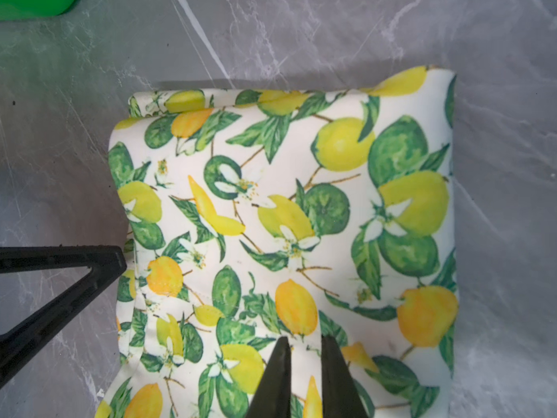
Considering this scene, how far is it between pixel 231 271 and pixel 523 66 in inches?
6.30

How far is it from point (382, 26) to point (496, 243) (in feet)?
0.37

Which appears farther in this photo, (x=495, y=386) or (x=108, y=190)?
(x=108, y=190)

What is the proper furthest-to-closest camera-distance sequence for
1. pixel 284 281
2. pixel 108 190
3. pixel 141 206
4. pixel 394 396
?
pixel 108 190 > pixel 141 206 > pixel 284 281 > pixel 394 396

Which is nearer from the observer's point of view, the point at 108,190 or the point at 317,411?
the point at 317,411

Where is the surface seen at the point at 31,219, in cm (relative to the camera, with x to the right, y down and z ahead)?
(-20.7, 0.7, 25.1)

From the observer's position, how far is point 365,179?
0.10 meters

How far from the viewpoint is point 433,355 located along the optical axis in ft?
0.30

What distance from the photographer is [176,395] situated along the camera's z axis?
6.04 inches

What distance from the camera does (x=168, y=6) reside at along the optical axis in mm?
196

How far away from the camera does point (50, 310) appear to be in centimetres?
14.7

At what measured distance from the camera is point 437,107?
88 mm

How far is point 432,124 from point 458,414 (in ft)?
0.39

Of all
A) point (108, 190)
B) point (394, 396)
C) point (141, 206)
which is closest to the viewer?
point (394, 396)

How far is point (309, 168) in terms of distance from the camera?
0.11 metres

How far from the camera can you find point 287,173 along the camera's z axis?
11.1cm

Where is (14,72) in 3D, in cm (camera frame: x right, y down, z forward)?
(-24.3, -11.9, 27.2)

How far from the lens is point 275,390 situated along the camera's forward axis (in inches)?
2.81

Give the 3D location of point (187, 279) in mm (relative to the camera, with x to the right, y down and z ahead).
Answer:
(-46, 34, 147)

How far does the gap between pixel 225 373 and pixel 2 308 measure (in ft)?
0.81

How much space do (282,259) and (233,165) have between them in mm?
44

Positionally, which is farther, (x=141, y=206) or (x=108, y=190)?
(x=108, y=190)

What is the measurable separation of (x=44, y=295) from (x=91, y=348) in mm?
66
